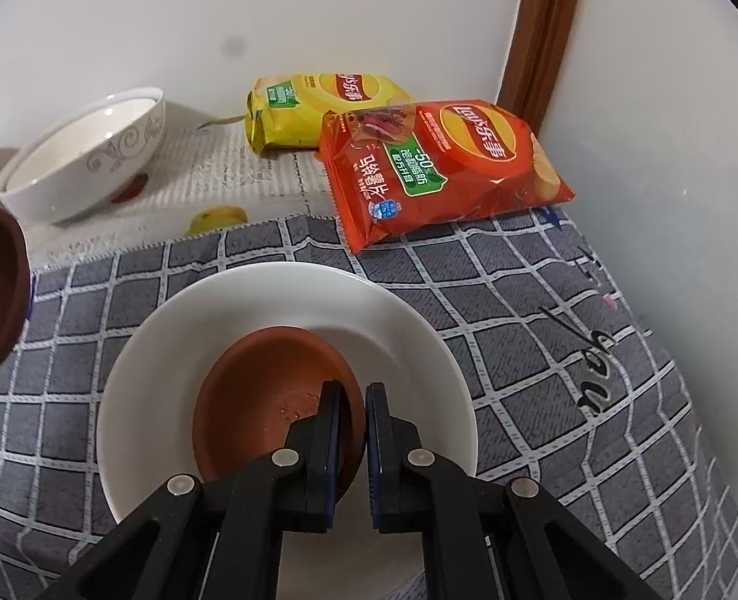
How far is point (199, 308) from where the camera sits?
4.53 inches

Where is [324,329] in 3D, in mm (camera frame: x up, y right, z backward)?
(-12, -18, -133)

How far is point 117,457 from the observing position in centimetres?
7.6

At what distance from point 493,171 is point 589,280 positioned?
0.387ft

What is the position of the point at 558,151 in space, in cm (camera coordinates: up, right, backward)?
(20.8, 26.6, -38.4)

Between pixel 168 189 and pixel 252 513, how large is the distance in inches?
10.86

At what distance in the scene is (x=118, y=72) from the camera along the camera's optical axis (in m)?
0.237

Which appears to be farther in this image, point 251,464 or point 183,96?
point 183,96

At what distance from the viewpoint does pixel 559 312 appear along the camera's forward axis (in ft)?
0.647

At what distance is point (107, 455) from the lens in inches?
2.87

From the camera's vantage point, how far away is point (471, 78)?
38.5cm

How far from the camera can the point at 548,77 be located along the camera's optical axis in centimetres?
33.9

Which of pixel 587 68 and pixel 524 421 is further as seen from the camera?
pixel 587 68

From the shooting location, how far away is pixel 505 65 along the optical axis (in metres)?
0.371

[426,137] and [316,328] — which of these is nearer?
[316,328]

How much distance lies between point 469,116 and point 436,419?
0.736ft

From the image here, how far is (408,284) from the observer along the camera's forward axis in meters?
0.198

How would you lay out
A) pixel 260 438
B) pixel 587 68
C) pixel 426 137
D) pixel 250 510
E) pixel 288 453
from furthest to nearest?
pixel 587 68 > pixel 426 137 > pixel 260 438 > pixel 288 453 > pixel 250 510

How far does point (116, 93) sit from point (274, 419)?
1.348 feet

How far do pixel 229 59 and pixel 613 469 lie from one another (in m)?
0.494

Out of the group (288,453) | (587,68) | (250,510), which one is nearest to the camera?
(250,510)

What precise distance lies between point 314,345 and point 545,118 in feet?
1.557

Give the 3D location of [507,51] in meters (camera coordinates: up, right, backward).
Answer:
(0.354, 0.201, -0.353)
